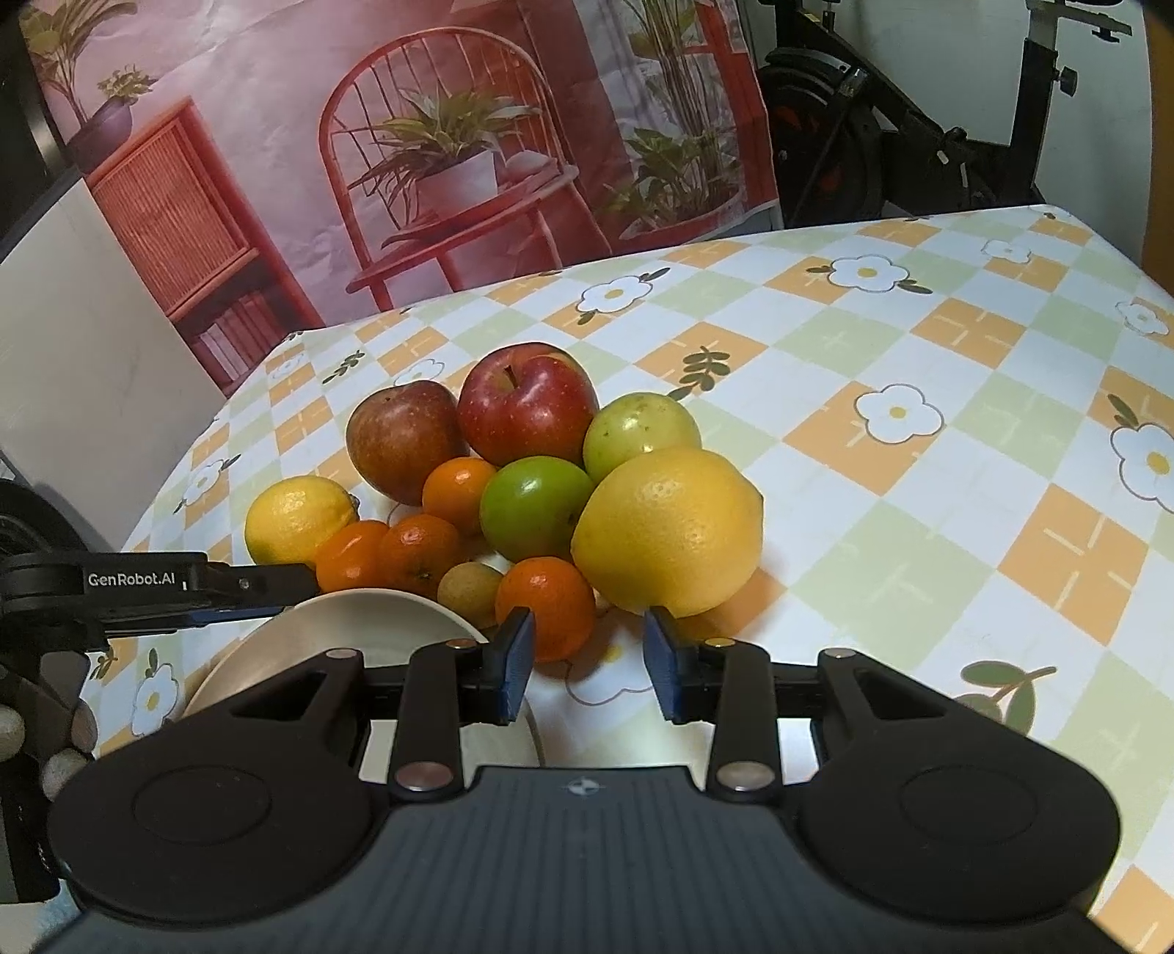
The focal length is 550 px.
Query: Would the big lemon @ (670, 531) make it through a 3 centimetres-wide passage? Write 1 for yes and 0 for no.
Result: 0
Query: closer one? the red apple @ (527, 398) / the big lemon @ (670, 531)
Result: The big lemon is nearer.
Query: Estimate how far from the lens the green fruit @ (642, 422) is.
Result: Depth: 21.2 centimetres.
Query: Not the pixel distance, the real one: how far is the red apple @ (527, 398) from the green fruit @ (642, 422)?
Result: I'd say 5.1 centimetres.
